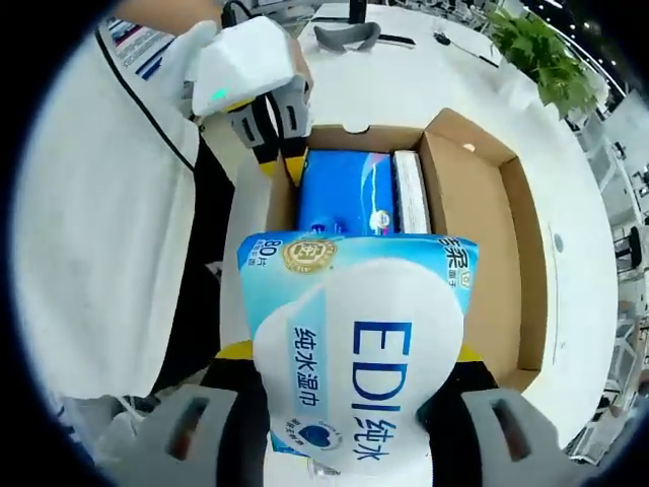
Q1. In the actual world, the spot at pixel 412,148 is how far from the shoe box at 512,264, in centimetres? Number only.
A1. 19

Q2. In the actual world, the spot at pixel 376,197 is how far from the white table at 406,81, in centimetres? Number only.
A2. 36

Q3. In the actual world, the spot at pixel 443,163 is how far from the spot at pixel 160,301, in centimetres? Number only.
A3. 30

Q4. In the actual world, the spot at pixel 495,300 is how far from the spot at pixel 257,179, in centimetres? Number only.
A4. 34

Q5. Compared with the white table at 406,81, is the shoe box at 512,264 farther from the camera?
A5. No.

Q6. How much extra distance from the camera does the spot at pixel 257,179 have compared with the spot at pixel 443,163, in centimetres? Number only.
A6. 9

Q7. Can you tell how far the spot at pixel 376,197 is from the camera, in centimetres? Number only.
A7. 21

